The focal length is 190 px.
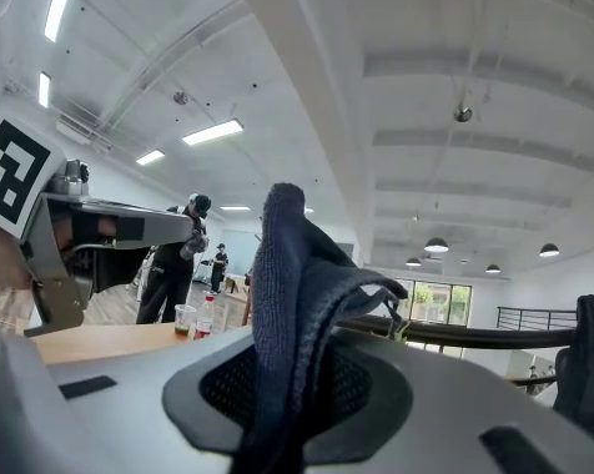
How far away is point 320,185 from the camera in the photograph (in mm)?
5054

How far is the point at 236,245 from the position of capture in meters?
6.254

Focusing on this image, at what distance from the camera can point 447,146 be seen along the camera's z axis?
8.764 feet

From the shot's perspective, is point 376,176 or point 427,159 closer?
point 427,159

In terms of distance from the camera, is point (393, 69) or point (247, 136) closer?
point (393, 69)

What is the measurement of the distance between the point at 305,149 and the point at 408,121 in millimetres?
2038

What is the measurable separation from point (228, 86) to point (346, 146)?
7.913ft

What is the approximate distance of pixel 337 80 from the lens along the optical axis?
2.077 m

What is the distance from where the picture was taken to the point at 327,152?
1501mm

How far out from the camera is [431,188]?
12.657 feet

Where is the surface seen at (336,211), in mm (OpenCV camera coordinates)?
(1222, -791, 5774)

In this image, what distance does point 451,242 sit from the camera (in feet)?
17.353

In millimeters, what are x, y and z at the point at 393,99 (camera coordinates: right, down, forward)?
(1425, -1989, 2217)

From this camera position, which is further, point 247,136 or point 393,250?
point 393,250

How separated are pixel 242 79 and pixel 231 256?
202.77 inches

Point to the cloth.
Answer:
(291, 288)

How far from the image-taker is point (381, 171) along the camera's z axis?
12.570ft

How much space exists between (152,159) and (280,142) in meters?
2.783
